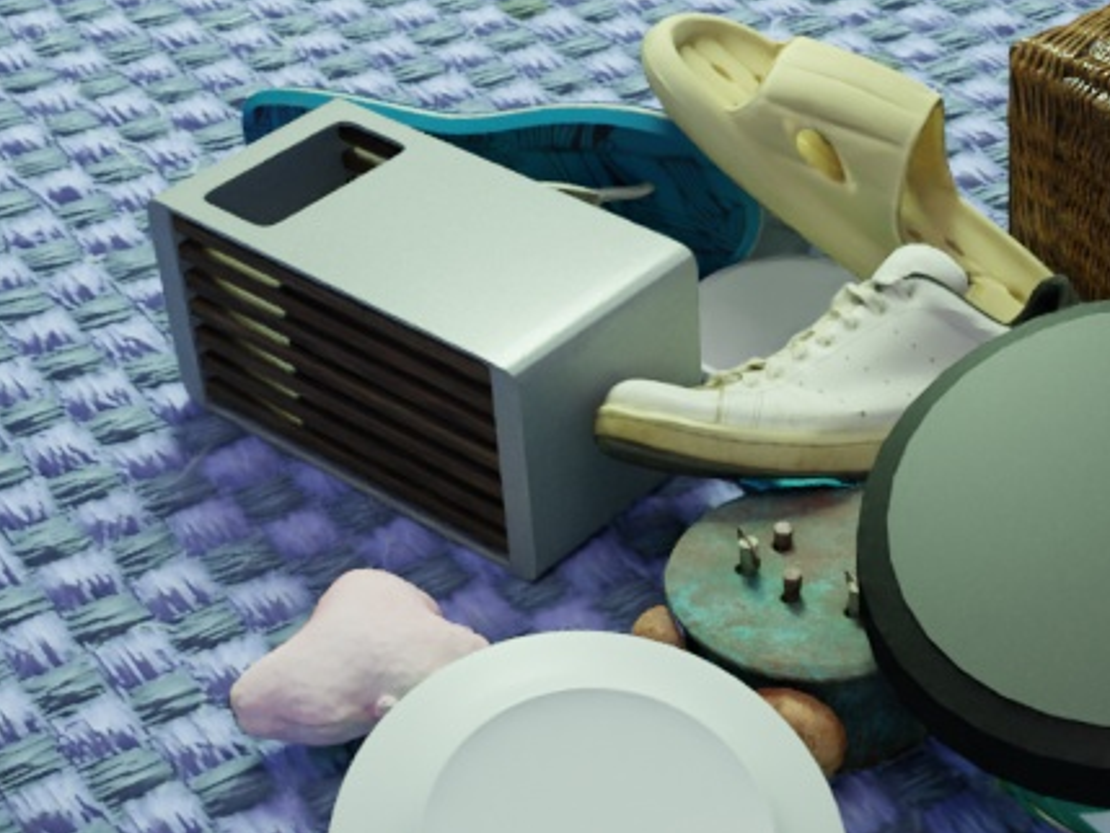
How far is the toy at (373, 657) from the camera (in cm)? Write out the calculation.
Edge pixels: (245, 731), (431, 596)
Physical size across the line of sight ≈ 9.3 cm
Size in pixels = √((431 - 245)² + (731 - 596)²) = 230 px
Focal length ≈ 2370 px
Distance = focal length · physical size / size in pixels = 2370 · 9.3 / 230 = 95.8 cm
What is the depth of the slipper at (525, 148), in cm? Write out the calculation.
Edge pixels: (249, 95), (759, 243)
Physical size across the line of sight ≈ 26.4 cm
Size in pixels = √((759 - 249)² + (243 - 95)²) = 531 px
Distance = focal length · physical size / size in pixels = 2370 · 26.4 / 531 = 117.8 cm
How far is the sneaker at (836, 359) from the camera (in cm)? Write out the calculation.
Edge pixels: (613, 451), (971, 276)
Physical size across the line of sight ≈ 17.4 cm
Size in pixels = √((971 - 613)² + (451 - 276)²) = 398 px
Distance = focal length · physical size / size in pixels = 2370 · 17.4 / 398 = 103.6 cm
